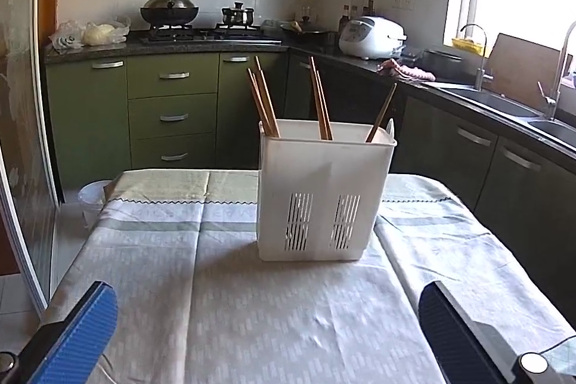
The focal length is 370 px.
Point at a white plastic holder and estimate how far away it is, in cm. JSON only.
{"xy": [321, 190], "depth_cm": 38.8}
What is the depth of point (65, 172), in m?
1.702
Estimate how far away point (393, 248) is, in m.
0.469
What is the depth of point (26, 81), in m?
1.144
